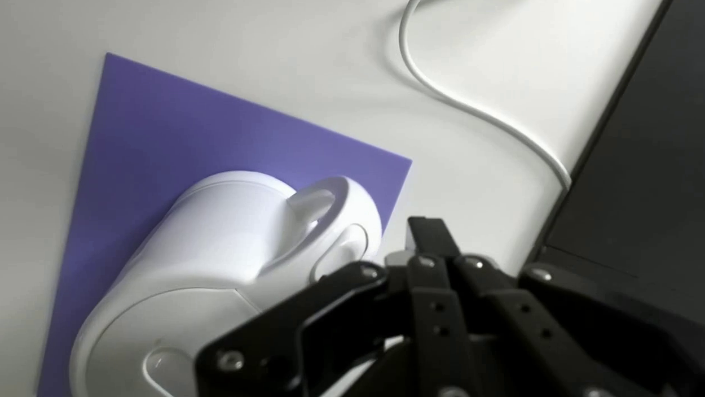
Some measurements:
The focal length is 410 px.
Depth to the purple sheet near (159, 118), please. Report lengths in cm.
33.2 centimetres
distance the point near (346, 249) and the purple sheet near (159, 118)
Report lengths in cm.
21.6 centimetres
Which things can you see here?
A white object with a loop handle, a purple sheet, a white cable, a dark panel and a black gripper.
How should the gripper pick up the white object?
Grip it firmly by its loop handle and lift slowly, since the smooth, rounded body could slip.
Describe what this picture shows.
A black gripper reaches over a pale surface where a smooth white appliance with a handle lies on a purple square, with a white cord and a dark panel nearby.
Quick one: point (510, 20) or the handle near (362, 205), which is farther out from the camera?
point (510, 20)
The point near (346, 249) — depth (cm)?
20.6 centimetres
